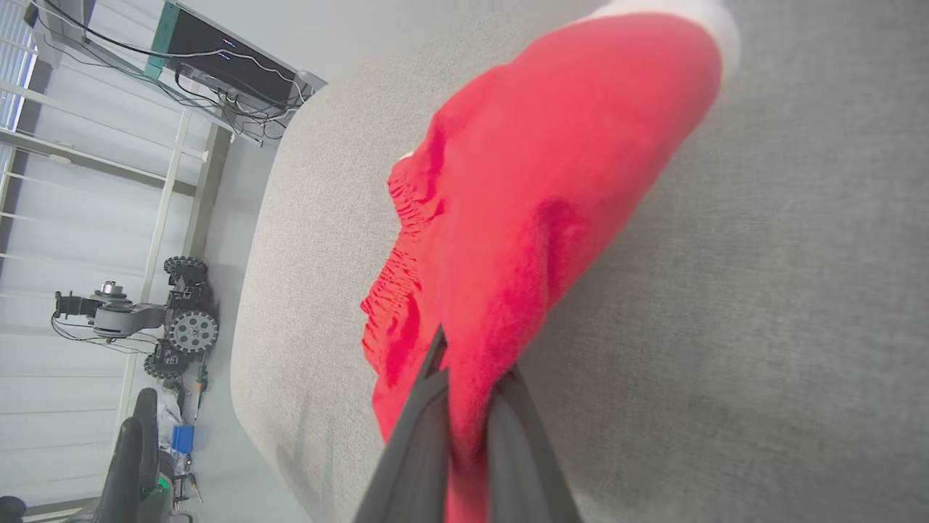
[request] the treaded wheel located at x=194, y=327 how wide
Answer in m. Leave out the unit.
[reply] 0.22
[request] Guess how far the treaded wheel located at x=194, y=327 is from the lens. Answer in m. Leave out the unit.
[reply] 1.54
